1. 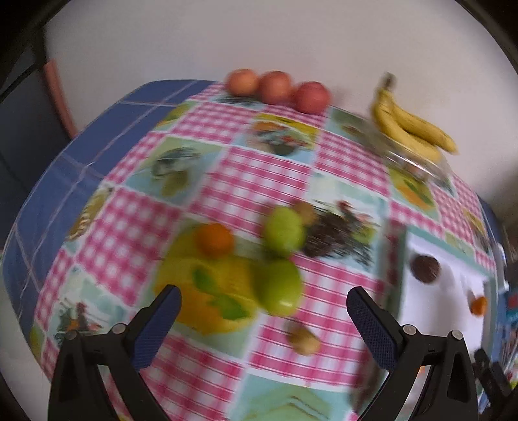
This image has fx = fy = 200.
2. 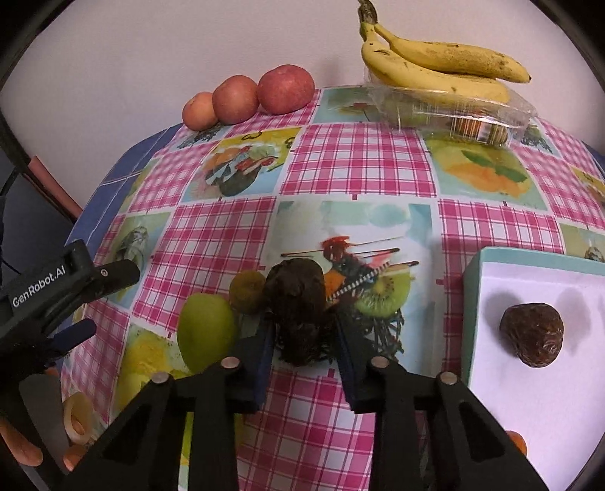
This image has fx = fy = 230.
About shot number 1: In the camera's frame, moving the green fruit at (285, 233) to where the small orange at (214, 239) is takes 6.0cm left, 0.5cm down and 0.4cm back.
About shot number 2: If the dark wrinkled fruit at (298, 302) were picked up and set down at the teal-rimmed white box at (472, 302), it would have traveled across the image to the right.
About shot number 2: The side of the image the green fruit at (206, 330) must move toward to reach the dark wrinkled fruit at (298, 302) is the right.
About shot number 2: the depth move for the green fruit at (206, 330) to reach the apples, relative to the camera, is farther
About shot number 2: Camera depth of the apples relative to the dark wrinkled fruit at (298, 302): farther.
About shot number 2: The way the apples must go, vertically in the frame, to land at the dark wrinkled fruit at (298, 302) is down.
